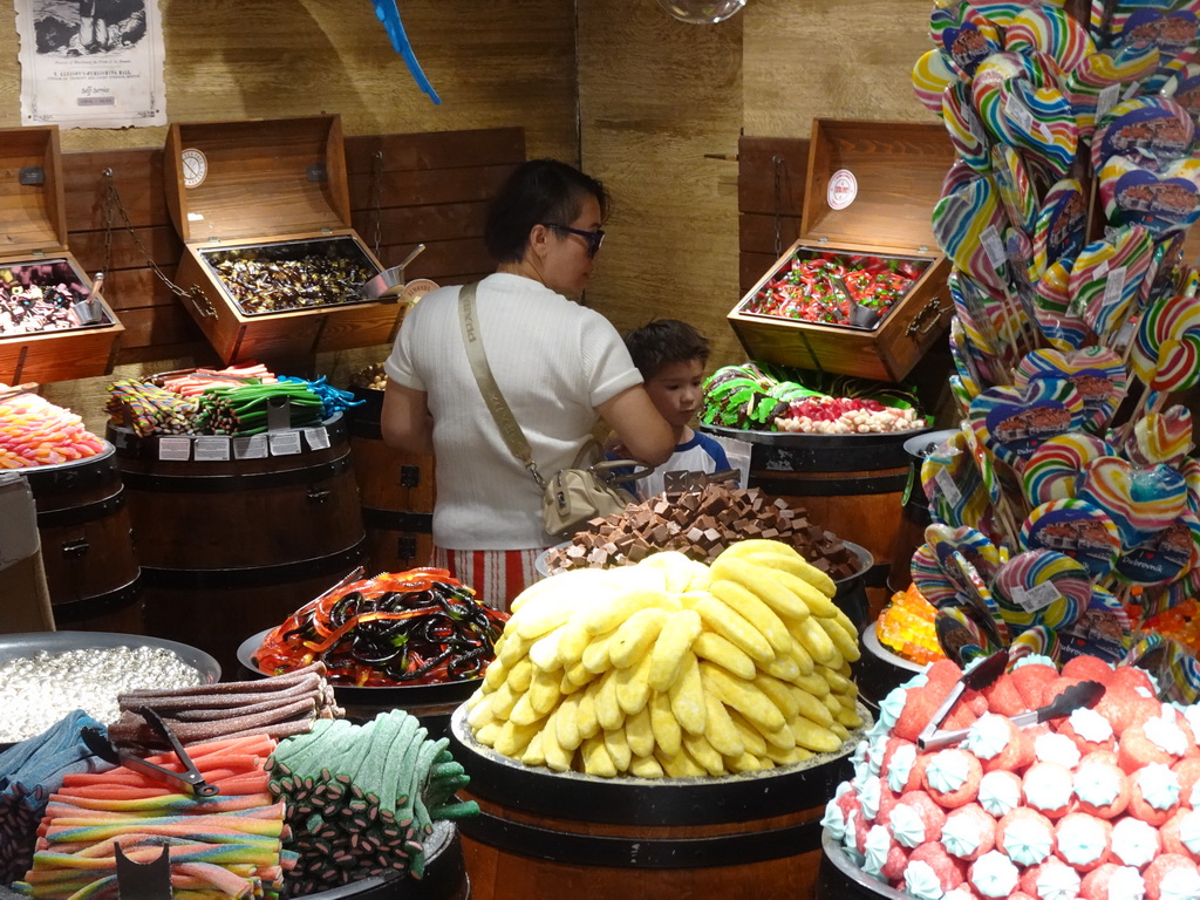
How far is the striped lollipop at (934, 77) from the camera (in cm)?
224.4
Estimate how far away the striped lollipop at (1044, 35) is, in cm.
207.6
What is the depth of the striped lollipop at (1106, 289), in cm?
206.6
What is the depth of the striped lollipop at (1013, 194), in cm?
215.2
